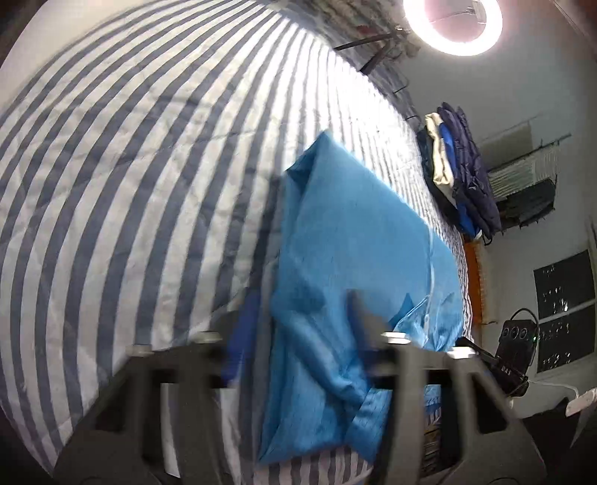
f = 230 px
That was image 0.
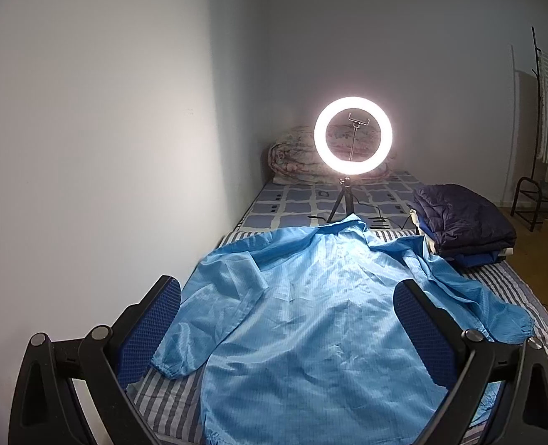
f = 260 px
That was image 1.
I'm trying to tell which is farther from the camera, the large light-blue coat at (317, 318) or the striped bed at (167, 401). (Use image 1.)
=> The large light-blue coat
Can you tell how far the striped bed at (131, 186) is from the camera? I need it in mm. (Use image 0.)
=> Approximately 115 mm
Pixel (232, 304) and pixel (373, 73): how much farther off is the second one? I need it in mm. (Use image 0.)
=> Approximately 537 mm
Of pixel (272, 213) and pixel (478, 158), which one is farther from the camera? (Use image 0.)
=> Pixel (478, 158)
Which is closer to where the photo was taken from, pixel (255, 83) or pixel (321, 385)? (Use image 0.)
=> Pixel (321, 385)
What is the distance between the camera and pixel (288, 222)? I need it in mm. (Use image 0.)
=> Approximately 178 mm
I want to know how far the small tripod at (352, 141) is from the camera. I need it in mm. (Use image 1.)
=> Approximately 818 mm
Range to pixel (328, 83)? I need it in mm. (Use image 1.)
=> Approximately 1656 mm
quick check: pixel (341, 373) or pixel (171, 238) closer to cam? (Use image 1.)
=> Pixel (341, 373)
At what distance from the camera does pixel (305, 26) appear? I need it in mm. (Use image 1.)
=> Approximately 1469 mm
